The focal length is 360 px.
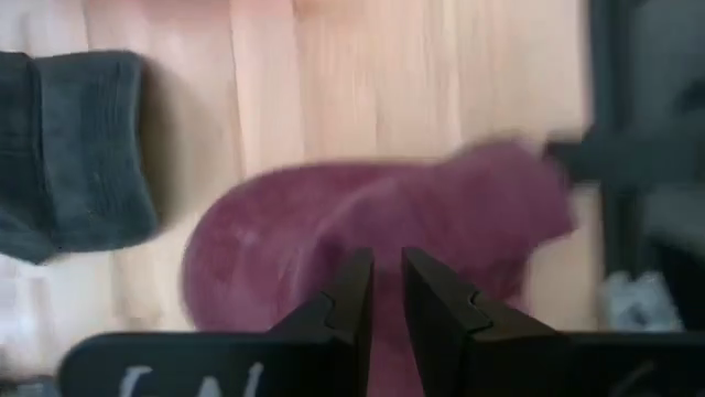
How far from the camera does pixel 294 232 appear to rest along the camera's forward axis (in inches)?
7.59

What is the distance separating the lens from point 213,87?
0.249m

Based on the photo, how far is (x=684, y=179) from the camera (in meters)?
0.174

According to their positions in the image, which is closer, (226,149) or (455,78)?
(455,78)

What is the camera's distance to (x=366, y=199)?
164mm

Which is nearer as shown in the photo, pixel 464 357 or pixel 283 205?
pixel 464 357

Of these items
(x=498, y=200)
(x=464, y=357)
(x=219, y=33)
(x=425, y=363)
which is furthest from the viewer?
(x=219, y=33)

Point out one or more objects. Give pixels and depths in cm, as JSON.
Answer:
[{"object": "loose maroon cap", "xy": [364, 222], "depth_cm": 16.3}, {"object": "dark grey cap", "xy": [72, 165], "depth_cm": 23.9}]

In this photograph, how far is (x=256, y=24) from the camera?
0.777 feet

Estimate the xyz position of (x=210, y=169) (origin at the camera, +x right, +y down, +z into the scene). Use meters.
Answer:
(-0.103, -0.023, 0.254)

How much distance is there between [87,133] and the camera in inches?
9.26

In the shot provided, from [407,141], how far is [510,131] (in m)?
0.058

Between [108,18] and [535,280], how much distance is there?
35.3 centimetres

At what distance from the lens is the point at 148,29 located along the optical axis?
10.31 inches

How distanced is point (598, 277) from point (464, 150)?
97 millimetres

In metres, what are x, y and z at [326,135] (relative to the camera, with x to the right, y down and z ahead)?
(-0.018, -0.042, 0.227)

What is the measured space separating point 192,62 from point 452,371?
0.264m

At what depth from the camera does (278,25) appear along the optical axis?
232mm
